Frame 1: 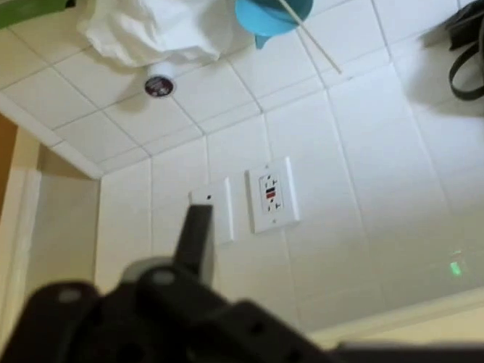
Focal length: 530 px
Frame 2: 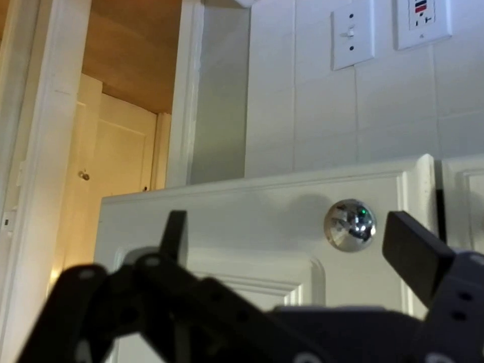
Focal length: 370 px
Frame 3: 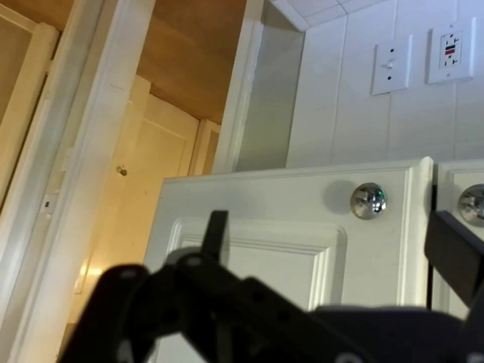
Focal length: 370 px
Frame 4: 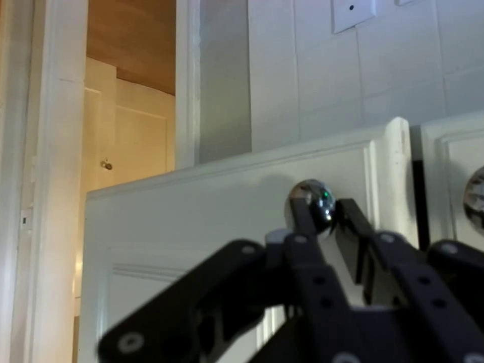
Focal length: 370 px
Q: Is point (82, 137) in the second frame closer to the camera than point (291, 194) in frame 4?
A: no
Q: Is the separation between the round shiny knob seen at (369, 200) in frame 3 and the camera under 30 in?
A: yes
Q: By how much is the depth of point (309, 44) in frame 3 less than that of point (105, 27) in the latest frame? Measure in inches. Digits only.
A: 64.5
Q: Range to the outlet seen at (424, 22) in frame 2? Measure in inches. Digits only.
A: 21.2
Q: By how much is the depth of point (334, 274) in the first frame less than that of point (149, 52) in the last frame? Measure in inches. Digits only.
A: 82.5
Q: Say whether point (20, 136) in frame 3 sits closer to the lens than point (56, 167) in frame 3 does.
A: no
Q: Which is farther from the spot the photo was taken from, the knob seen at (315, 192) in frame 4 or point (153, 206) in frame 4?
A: point (153, 206) in frame 4
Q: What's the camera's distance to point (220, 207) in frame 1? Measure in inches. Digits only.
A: 32.2
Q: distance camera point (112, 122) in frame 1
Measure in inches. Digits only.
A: 33.6
